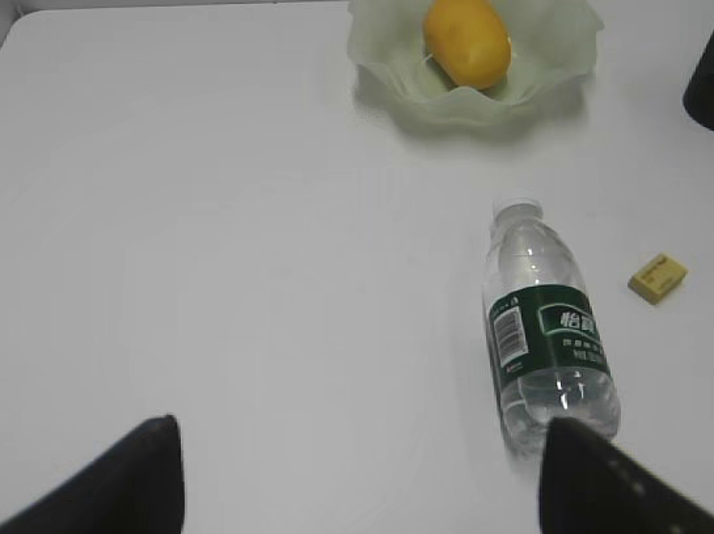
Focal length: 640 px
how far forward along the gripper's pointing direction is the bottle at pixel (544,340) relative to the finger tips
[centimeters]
21.6 cm
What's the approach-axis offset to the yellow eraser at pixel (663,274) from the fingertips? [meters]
0.307 m
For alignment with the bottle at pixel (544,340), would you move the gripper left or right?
right
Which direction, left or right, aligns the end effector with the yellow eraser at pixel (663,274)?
right
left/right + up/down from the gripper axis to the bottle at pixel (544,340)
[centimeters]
right 10.3 cm; down 7.3 cm
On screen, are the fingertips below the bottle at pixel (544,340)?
yes
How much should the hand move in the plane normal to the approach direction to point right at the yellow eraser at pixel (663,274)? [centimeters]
right 20.6 cm; down 6.7 cm
